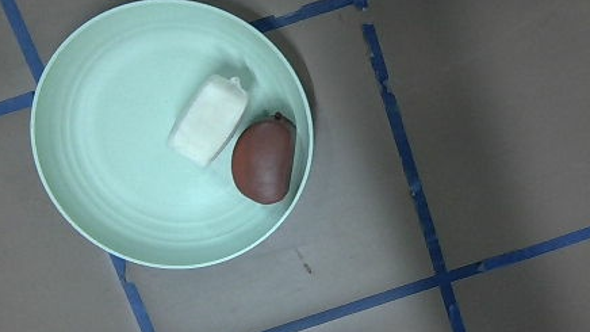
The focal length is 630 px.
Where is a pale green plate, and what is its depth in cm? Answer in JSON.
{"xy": [117, 84], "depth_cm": 46.2}
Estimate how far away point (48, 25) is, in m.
0.454
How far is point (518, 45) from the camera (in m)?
0.483
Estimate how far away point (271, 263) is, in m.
0.503
